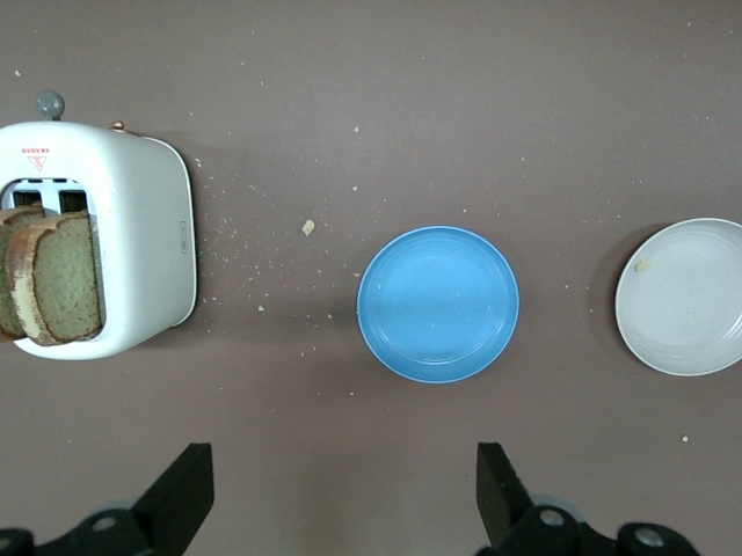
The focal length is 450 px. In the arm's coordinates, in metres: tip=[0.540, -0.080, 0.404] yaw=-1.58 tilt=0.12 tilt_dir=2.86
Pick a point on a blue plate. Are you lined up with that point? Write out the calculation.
Blue plate: pixel (438, 302)
Spot straight below the gripper: (376, 268)
Offset right in the picture ≈ 0.078 m
Offset up in the picture ≈ -0.046 m
Picture right, in the arm's axes = (cos(yaw), sin(yaw)) = (cos(-1.58), sin(-1.58)) = (-0.009, -1.000)
Picture up, in the arm's axes = (-sin(yaw), cos(yaw)) = (1.000, -0.009)
Move = offset right × picture right + offset up × picture up = 0.078 × (-0.009, -1.000) + (-0.046) × (1.000, -0.009) = (-0.047, -0.078) m
Goal = tip + move = (0.540, -0.080) + (-0.047, -0.078) = (0.493, -0.158) m
Length of the move = √((-0.047)² + (-0.078)²) = 0.091 m
Lined up (within 0.02 m)? 0.091 ≥ 0.02, so no
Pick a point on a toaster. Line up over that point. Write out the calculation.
Toaster: pixel (139, 254)
Spot straight below the gripper: (376, 268)
Offset right in the picture ≈ -0.223 m
Offset up in the picture ≈ 0.039 m
Picture right, in the arm's axes = (cos(yaw), sin(yaw)) = (cos(-1.58), sin(-1.58)) = (-0.009, -1.000)
Picture up, in the arm's axes = (-sin(yaw), cos(yaw)) = (1.000, -0.009)
Move = offset right × picture right + offset up × picture up = -0.223 × (-0.009, -1.000) + 0.039 × (1.000, -0.009) = (0.041, 0.223) m
Goal = tip + move = (0.540, -0.080) + (0.041, 0.223) = (0.581, 0.143) m
Length of the move = √(0.041² + 0.223²) = 0.227 m
Lined up before the move (within 0.02 m)? 0.227 ≥ 0.02, so no
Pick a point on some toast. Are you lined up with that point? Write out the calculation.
Toast: pixel (51, 278)
Spot straight below the gripper: (376, 268)
Offset right in the picture ≈ -0.257 m
Offset up in the picture ≈ 0.030 m, ignoring height (the point only appears below the landing spot because of the viewpoint)
Picture right, in the arm's axes = (cos(yaw), sin(yaw)) = (cos(-1.58), sin(-1.58)) = (-0.009, -1.000)
Picture up, in the arm's axes = (-sin(yaw), cos(yaw)) = (1.000, -0.009)
Move = offset right × picture right + offset up × picture up = -0.257 × (-0.009, -1.000) + 0.030 × (1.000, -0.009) = (0.032, 0.257) m
Goal = tip + move = (0.540, -0.080) + (0.032, 0.257) = (0.572, 0.177) m
Length of the move = √(0.032² + 0.257²) = 0.259 m
Lined up (within 0.02 m)? 0.259 ≥ 0.02, so no
